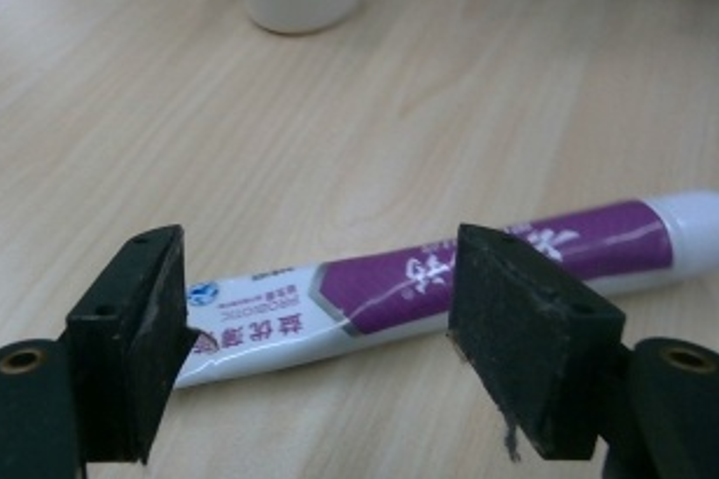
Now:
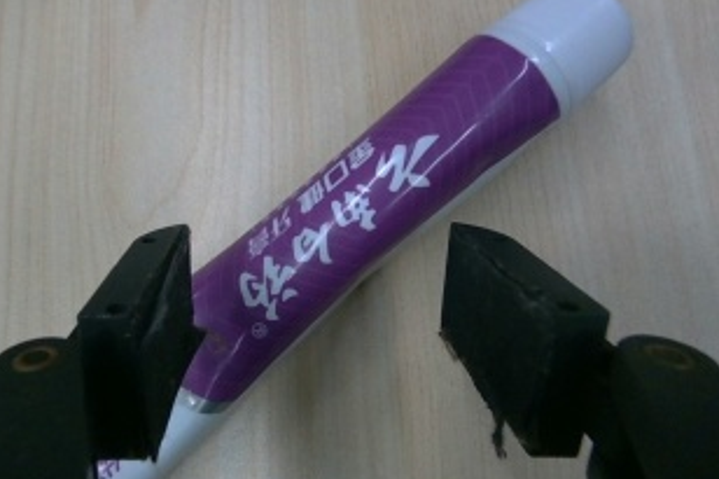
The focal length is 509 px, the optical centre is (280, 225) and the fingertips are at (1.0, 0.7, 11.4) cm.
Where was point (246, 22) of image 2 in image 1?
[467, 148]
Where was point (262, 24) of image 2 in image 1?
[478, 154]
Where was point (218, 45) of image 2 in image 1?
[442, 155]
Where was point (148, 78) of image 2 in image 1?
[384, 155]
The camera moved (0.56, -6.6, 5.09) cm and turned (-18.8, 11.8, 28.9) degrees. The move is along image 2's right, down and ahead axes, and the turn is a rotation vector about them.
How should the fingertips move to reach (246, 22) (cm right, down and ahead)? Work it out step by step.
Match in image 1: (467, 148)
Lens distortion: small
Corrected for the turn = (467, 148) rotated by (18.8, -11.8, -28.9) degrees = (267, -90)
Disparity in y = -90 - 22 = -112 px
Pixels from centre = -90 - 225 = -315 px
Depth = (focal length * move down - pixels from centre * move ahead) / disparity = (509 * (-6.6) - (-315) * 5.09) / (-112) = (-3359.4 - (-1603.35)) / (-112) = -1756.05 / (-112) = 15.7 cm
Right of the camera = (x - centre x) * depth / focal length = (246 - 280) * 15.7 / 509 = -1.0 cm
Down from the camera = (y - centre y) * depth / focal length = (22 - 225) * 15.7 / 509 = -6.3 cm
From the fingertips = (right, down, depth) - fingertips = (-1.0, -6.3, 15.7) - (1.0, 0.7, 11.4) = (-2.0, -7.0, 4.3) cm
Between the fingers? no
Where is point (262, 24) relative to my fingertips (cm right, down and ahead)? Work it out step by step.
Match in image 1: (478, 154)
Lens distortion: small
Corrected for the turn = (478, 154) rotated by (18.8, -11.8, -28.9) degrees = (280, -88)
Disparity in y = -88 - 24 = -112 px
Pixels from centre = -88 - 225 = -313 px
Depth = (focal length * move down - pixels from centre * move ahead) / disparity = (509 * (-6.6) - (-313) * 5.09) / (-112) = (-3359.4 - (-1593.17)) / (-112) = -1766.23 / (-112) = 15.8 cm
Right of the camera = (x - centre x) * depth / focal length = (262 - 280) * 15.8 / 509 = -0.6 cm
Down from the camera = (y - centre y) * depth / focal length = (24 - 225) * 15.8 / 509 = -6.2 cm
From the fingertips = (right, down, depth) - fingertips = (-0.6, -6.2, 15.8) - (1.0, 0.7, 11.4) = (-1.6, -6.9, 4.4) cm
Between the fingers? no
